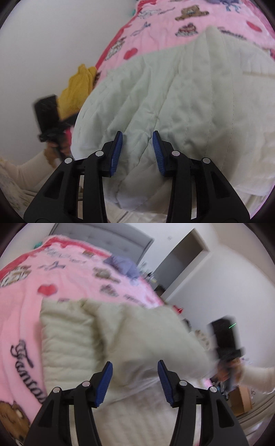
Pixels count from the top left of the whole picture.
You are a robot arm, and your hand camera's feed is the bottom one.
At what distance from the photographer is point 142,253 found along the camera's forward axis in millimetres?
1283

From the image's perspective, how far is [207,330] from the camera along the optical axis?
1781mm

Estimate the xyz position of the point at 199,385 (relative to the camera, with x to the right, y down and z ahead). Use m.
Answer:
(0.243, 0.180, 0.325)

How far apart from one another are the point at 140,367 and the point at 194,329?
224.5 cm

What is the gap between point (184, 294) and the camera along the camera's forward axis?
2.24 m

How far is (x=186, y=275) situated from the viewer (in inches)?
81.76

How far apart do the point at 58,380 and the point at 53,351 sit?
0.139 feet

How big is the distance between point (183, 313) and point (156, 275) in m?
2.13

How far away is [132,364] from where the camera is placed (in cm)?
15.1

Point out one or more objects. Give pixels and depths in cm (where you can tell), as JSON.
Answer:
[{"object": "pink printed blanket", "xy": [56, 279], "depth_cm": 27.5}, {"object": "grey headboard", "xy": [106, 238]}, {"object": "cream quilted jacket", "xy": [120, 332], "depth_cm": 18.8}]

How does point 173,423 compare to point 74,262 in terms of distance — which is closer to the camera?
point 173,423

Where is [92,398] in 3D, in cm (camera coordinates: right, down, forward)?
(-3.1, 4.3, 6.3)

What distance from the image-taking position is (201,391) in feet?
0.23

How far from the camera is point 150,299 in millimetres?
709

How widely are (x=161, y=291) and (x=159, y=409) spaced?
12.180ft

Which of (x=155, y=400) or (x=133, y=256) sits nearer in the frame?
(x=155, y=400)

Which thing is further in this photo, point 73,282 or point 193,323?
point 193,323

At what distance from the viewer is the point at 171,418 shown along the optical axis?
0.585 ft
